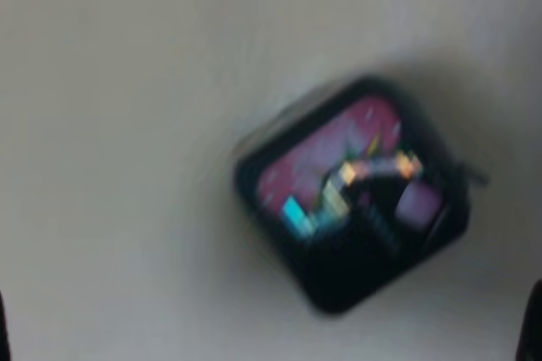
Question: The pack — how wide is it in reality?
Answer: I'd put it at 4.5 cm.

